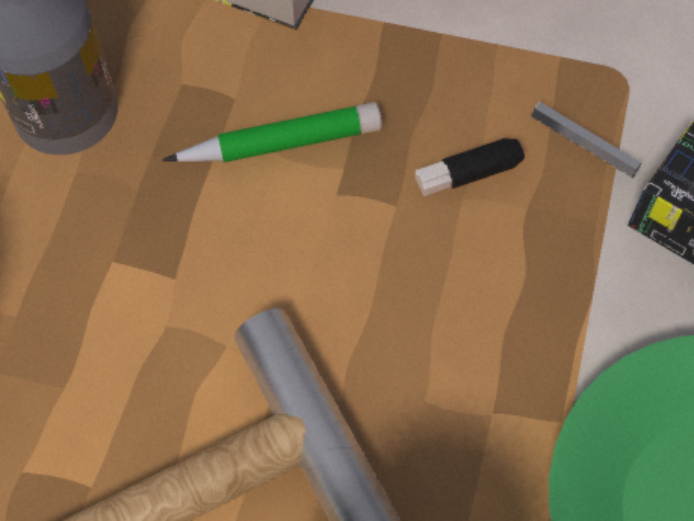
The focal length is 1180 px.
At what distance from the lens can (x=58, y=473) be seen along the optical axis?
0.52 meters

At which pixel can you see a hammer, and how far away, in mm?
(176, 494), 493 mm

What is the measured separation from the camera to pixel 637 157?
23.42 inches

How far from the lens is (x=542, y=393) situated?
0.54 meters

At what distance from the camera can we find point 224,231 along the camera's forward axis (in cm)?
57.7

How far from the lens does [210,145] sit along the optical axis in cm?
58.4

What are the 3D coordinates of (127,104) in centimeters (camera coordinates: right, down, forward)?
(-11.4, -8.1, 61.0)

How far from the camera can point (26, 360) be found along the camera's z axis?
0.55 meters

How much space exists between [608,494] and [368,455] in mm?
106

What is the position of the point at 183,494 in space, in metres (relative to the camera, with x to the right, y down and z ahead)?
(-0.069, 0.099, 0.494)

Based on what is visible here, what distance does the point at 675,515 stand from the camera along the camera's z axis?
511 millimetres

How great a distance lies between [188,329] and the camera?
0.55m

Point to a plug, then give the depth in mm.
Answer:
(470, 166), 577 mm

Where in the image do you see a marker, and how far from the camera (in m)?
[285,135], 0.585 m
